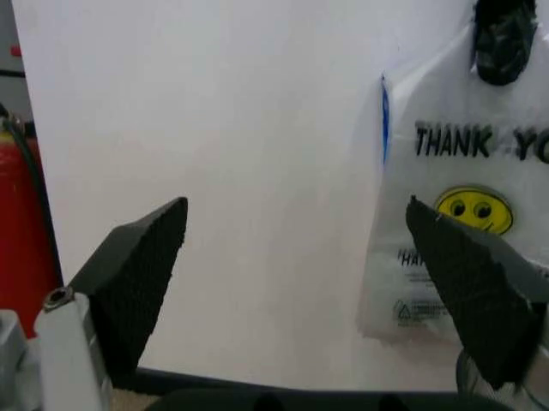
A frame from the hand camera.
### Estimate the distance that separates the bag at column 454, row 197 and the point at column 202, row 295. (in centimetres) Just the number.
45.9

### Estimate the distance that separates the point at column 402, row 125 and the point at column 15, row 182. (in centimetres) Just the number.
69.5

### Estimate the distance that separates the point at column 151, row 66 and the point at column 485, row 152. (in centimetres) Just the number.
53.7

### Estimate the distance that separates the point at column 474, row 194 and the point at column 499, row 167. (in centimetres) Just the number.
4.2

### Could you check which is nearer to the camera, the bag at column 454, row 197 or the point at column 402, row 125?
point at column 402, row 125

### How far from the camera would you say the point at column 499, row 167 is? (in centimetres) Just the number.
40.7

